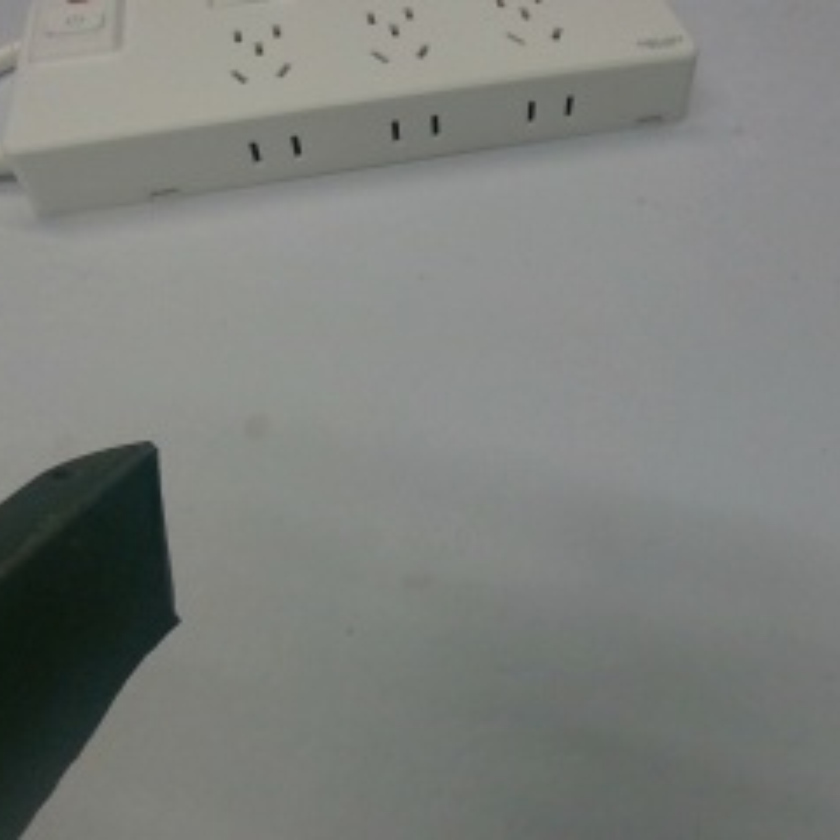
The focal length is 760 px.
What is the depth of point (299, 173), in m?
0.241
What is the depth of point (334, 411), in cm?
19.3
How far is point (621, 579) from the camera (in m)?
0.167
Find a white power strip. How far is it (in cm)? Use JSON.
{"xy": [180, 96], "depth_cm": 22.9}
